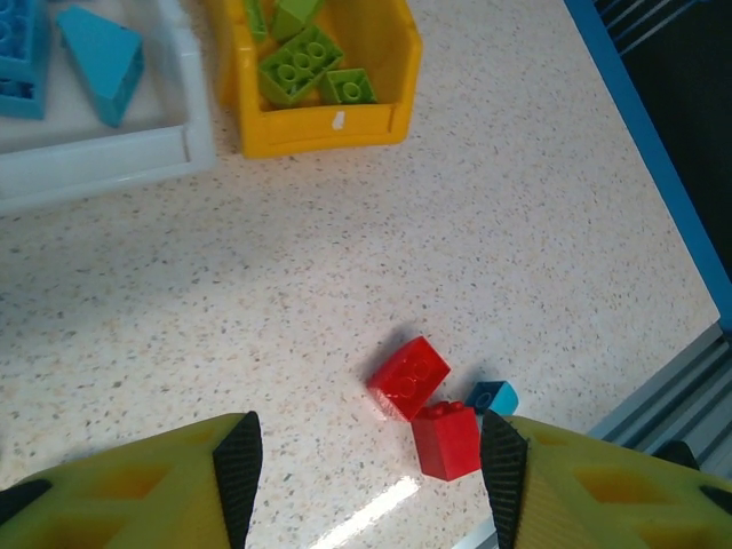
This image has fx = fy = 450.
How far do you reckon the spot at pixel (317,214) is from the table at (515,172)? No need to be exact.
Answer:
The distance separating the spot at pixel (317,214) and the table at (515,172) is roughly 20 centimeters.
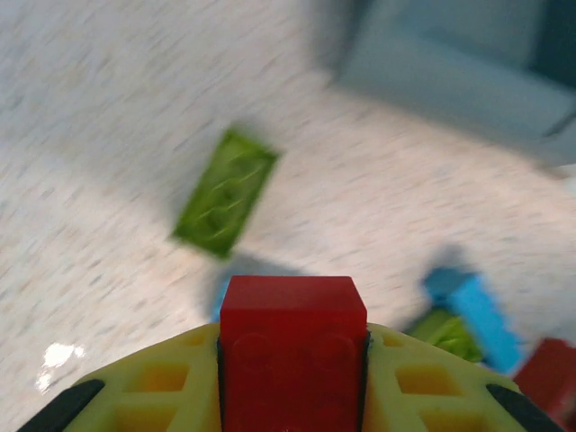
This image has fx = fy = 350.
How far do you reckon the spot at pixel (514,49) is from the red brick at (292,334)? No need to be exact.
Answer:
The distance separating the spot at pixel (514,49) and the red brick at (292,334) is roughly 26 centimeters.
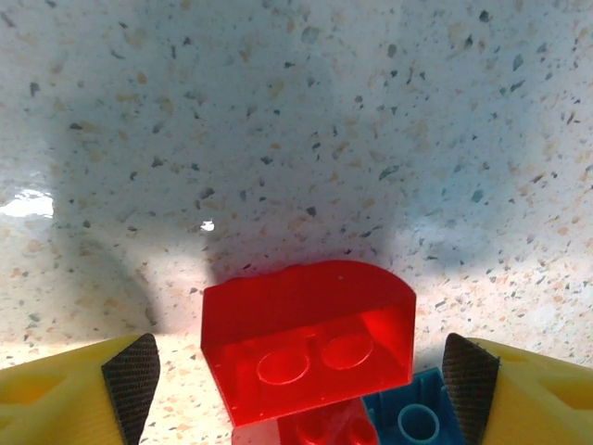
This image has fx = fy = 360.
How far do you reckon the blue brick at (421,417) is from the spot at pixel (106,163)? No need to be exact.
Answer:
The distance separating the blue brick at (421,417) and the spot at pixel (106,163) is roughly 12 centimeters.
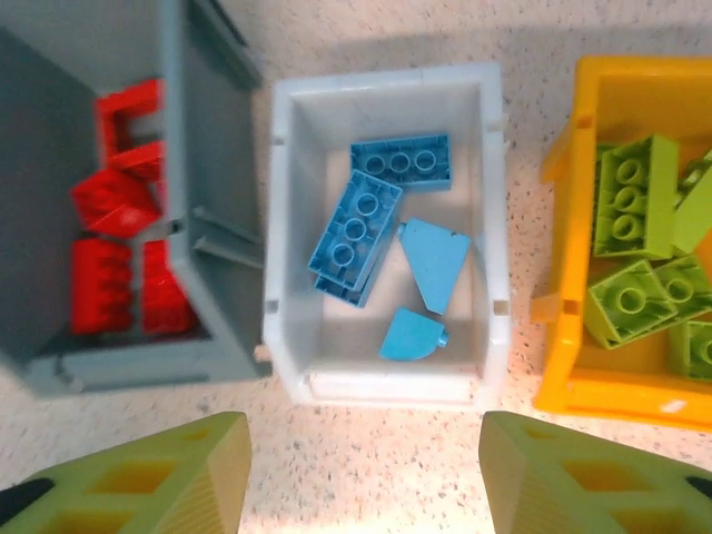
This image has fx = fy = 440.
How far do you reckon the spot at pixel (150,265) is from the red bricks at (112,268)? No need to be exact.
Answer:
The distance separating the spot at pixel (150,265) and the red bricks at (112,268) is roughly 3 centimeters.
